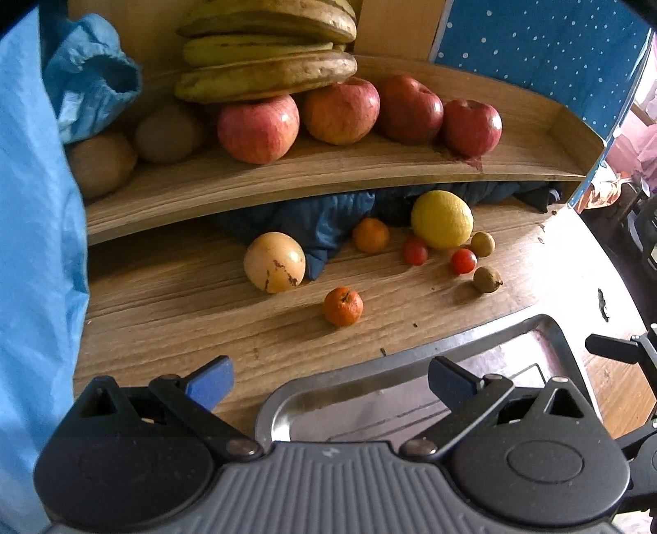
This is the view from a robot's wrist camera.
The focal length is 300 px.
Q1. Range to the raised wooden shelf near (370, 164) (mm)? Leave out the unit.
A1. 241

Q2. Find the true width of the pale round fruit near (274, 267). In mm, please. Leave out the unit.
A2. 47

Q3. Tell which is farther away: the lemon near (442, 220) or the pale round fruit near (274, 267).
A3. lemon

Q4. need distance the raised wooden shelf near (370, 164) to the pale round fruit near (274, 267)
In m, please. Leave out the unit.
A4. 0.119

